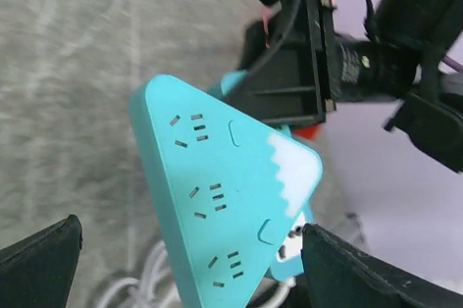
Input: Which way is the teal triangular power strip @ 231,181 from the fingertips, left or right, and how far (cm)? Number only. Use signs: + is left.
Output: -2.1
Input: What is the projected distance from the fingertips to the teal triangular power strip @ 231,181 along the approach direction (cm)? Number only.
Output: 6.9
